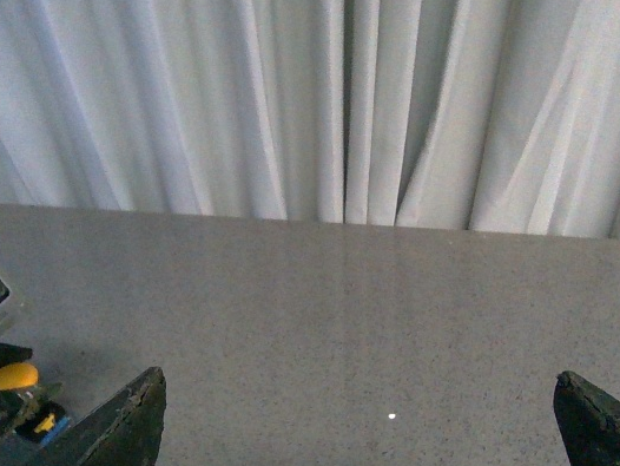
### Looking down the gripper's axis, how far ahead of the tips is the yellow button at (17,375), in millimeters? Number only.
170

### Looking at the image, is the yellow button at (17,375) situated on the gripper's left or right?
left

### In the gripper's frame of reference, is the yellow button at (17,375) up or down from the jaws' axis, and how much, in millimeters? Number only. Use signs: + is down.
151

